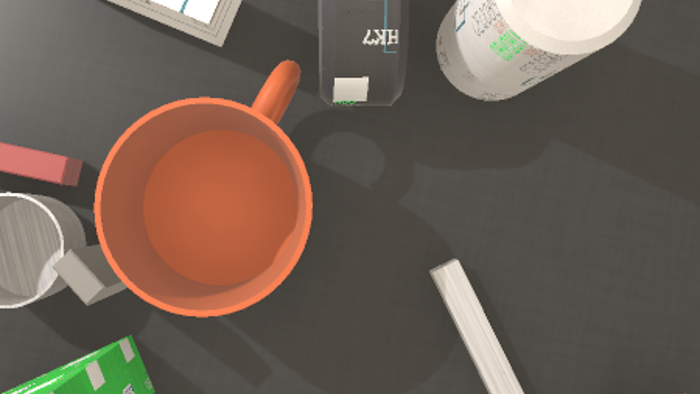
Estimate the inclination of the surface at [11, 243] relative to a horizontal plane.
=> Around 0 degrees
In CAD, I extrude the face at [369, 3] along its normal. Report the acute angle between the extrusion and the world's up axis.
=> Around 9 degrees
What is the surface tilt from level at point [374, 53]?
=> Around 37 degrees
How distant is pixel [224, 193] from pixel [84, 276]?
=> Around 94 mm
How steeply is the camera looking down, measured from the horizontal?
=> Around 87 degrees
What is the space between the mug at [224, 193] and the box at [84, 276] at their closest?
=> Around 7 mm
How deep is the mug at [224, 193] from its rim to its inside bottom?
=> Around 75 mm
